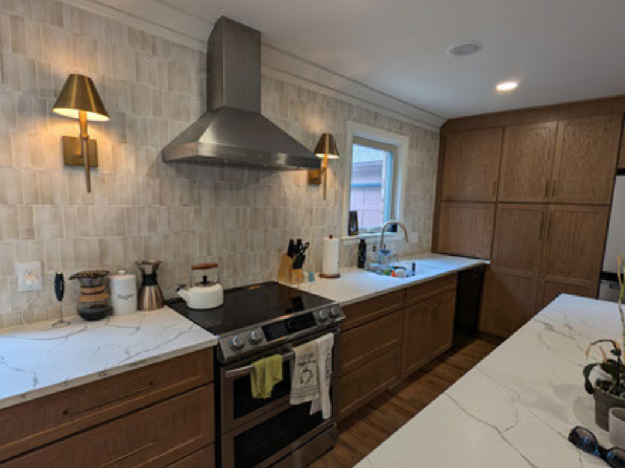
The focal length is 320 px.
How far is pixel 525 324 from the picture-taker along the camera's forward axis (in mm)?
1540

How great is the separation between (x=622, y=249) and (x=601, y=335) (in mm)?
1688

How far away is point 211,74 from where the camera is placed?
1.80m

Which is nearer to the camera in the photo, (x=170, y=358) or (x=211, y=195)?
(x=170, y=358)

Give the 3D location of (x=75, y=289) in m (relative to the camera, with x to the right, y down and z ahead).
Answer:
(-1.09, 0.26, 1.55)

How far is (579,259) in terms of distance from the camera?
2.80m

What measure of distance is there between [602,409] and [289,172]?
196 centimetres

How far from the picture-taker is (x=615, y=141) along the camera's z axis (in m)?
2.59

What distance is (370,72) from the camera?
2298 mm

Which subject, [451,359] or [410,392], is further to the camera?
[451,359]

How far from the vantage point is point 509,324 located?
3.24 m

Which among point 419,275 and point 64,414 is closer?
point 64,414

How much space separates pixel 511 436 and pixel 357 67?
2202 millimetres

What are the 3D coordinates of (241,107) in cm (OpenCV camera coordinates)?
(-39, -69, 178)

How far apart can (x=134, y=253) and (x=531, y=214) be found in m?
3.32

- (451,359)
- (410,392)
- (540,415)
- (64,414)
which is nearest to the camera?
(540,415)

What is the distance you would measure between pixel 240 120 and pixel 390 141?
5.93 feet

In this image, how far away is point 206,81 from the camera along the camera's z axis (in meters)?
1.85

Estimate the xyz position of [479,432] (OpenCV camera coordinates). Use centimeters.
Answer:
(43, 51, 81)

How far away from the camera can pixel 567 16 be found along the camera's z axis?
59.1 inches

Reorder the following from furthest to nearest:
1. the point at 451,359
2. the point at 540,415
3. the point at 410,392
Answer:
the point at 451,359 → the point at 410,392 → the point at 540,415

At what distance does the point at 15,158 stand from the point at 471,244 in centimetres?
365

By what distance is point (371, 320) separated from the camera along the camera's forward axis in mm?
2162
